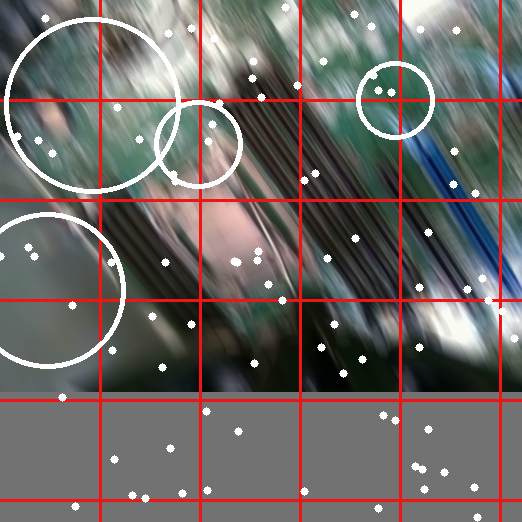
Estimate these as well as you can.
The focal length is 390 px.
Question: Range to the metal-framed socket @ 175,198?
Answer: The metal-framed socket @ 175,198 sits 8.9 inches from the camera.

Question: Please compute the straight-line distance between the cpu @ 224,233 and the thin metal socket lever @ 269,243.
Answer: distance from the cpu @ 224,233 to the thin metal socket lever @ 269,243 is roughly 1.1 inches

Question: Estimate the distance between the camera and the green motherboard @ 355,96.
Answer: The green motherboard @ 355,96 appears at a camera distance of 7.0 inches.

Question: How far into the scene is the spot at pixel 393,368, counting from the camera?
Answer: The spot at pixel 393,368 lies at roughly 3.8 inches from the camera.

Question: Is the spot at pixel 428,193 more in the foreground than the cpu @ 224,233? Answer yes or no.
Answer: yes

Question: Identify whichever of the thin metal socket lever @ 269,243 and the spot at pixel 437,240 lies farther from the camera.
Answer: Ranking the thin metal socket lever @ 269,243 and the spot at pixel 437,240 by depth, the farther comes out as the thin metal socket lever @ 269,243.

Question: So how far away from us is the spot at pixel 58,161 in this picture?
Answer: Measured from the camera, the spot at pixel 58,161 is 9.9 inches away.

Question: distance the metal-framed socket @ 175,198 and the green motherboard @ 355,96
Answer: The metal-framed socket @ 175,198 and the green motherboard @ 355,96 are 4.6 inches apart.

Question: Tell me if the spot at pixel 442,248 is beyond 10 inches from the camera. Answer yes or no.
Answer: no

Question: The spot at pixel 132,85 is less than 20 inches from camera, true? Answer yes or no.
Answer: yes

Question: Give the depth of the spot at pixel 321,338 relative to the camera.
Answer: From the lens, the spot at pixel 321,338 is about 4.3 inches away.

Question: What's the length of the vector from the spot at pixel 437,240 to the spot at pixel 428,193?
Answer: The actual distance between the spot at pixel 437,240 and the spot at pixel 428,193 is close to 0.9 inches.

